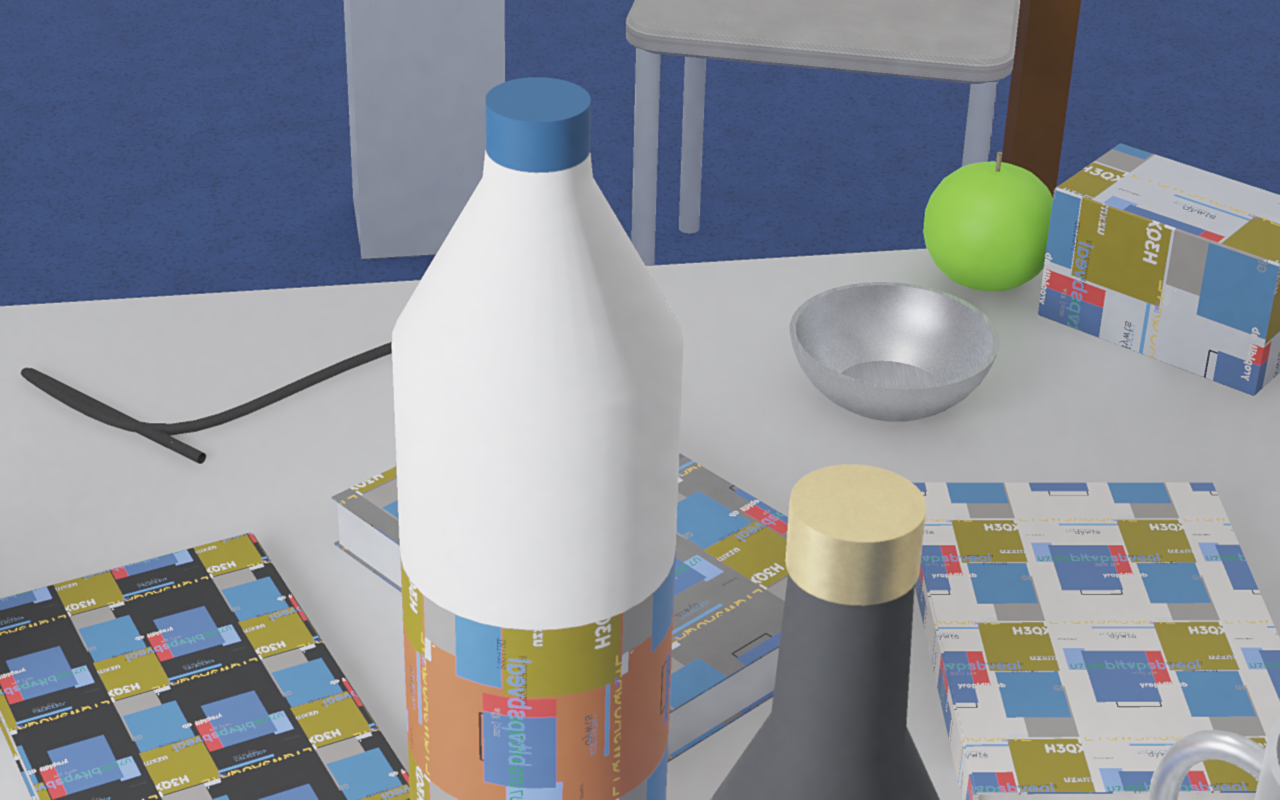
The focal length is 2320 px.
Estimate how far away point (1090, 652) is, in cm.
92.4
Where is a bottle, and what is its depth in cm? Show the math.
Pixel: (537, 481)
Edge pixels: (396, 438), (679, 438)
Size in pixels = 679 - 396 = 283 px
Actual size ~ 8.5 cm
Distance from the camera = focal length * actual size / size in pixels = 2320 * 8.5 / 283 = 69.7 cm
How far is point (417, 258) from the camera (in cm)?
310.1
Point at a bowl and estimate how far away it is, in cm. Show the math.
Pixel: (893, 348)
Edge pixels: (794, 352), (997, 352)
Size in pixels = 997 - 794 = 203 px
Actual size ~ 9.8 cm
Distance from the camera = focal length * actual size / size in pixels = 2320 * 9.8 / 203 = 112.0 cm
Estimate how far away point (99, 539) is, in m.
1.00
